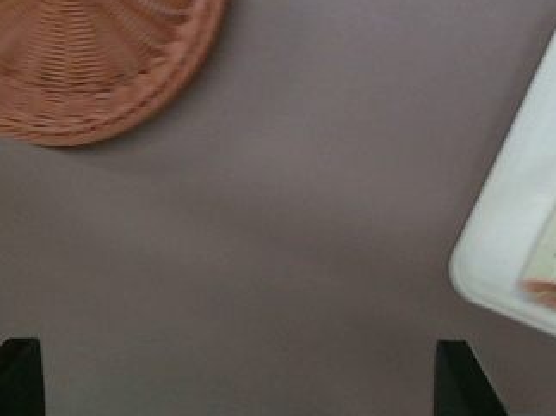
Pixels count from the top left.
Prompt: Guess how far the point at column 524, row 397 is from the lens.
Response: 59.6cm.

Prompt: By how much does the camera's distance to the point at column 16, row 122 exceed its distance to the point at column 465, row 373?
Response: 41.9cm.

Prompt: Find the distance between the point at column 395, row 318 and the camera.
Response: 59.6cm.

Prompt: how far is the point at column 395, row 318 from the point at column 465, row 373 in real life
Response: 47.4cm.

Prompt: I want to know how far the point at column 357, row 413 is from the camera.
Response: 62.2cm.

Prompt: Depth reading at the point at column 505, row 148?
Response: 54.5cm.

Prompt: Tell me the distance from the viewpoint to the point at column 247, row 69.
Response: 56.1cm.

